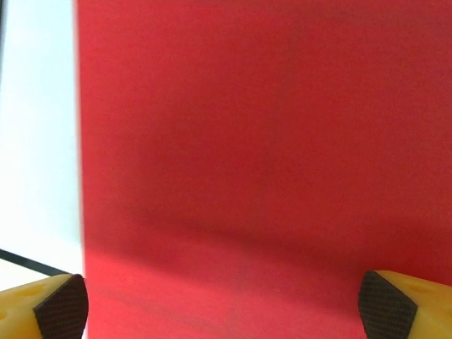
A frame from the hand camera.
how far the sheet at (283, 129) from gripper fingers
In inches, please. Around 1.9 inches.
